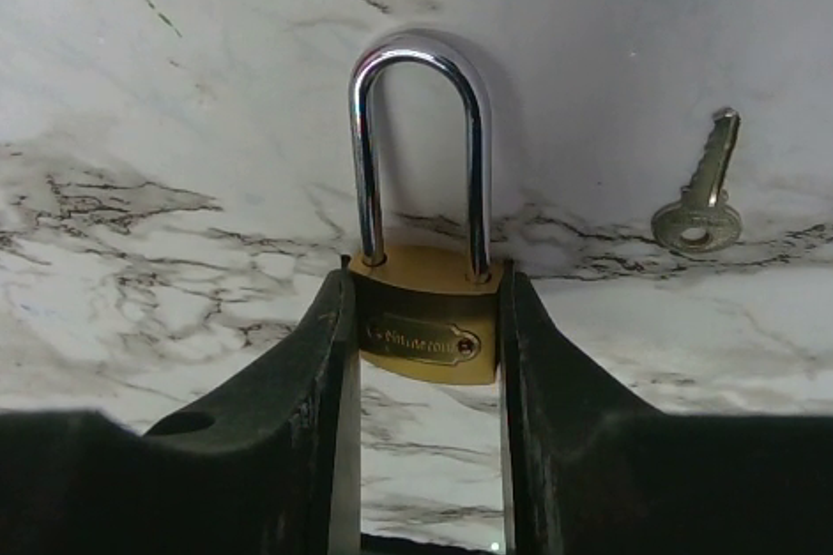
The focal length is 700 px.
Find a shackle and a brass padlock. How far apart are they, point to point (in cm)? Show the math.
Shackle: pixel (418, 48), depth ~ 10.8 cm
Brass padlock: pixel (425, 299), depth ~ 13.3 cm
Offset in the image plane ~ 4.3 cm
Depth offset = 13.3 - 10.8 = 2.5 cm
Distance = sqrt(offset in the image plane**2 + depth offset**2) = sqrt(4.3**2 + 2.5**2) = 5.0 cm
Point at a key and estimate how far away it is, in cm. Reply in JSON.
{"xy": [701, 223], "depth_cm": 12.8}
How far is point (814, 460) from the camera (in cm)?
3.2
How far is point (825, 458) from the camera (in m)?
0.032
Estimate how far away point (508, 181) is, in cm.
12.8
